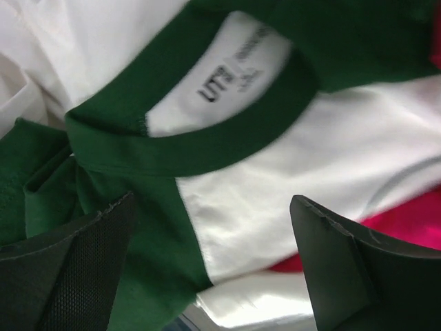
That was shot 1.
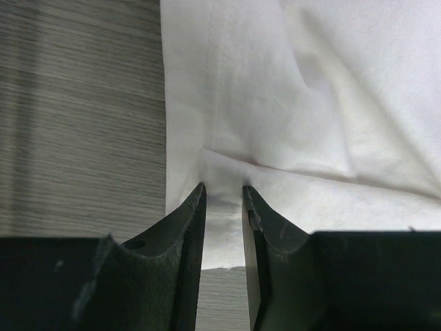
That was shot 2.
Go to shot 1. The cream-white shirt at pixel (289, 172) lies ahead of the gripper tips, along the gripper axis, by 20 mm.
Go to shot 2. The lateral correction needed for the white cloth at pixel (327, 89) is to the right.
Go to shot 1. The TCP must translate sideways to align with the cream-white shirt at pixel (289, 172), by 45 mm right.
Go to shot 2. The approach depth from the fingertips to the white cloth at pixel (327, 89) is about 29 mm.
